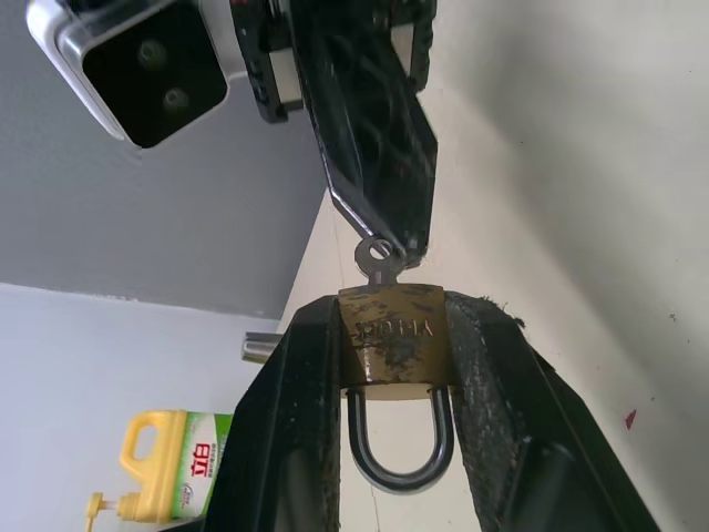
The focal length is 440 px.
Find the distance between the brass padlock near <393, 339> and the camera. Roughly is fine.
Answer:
The depth is 0.09 m.
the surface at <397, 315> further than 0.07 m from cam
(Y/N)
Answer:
Y
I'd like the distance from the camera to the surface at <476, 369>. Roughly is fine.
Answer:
Approximately 0.07 m.
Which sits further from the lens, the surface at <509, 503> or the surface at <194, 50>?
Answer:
Probably the surface at <194, 50>.
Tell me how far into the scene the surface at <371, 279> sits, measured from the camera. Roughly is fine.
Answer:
The depth is 0.10 m.
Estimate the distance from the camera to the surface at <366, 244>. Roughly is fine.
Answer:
I'd estimate 0.10 m.
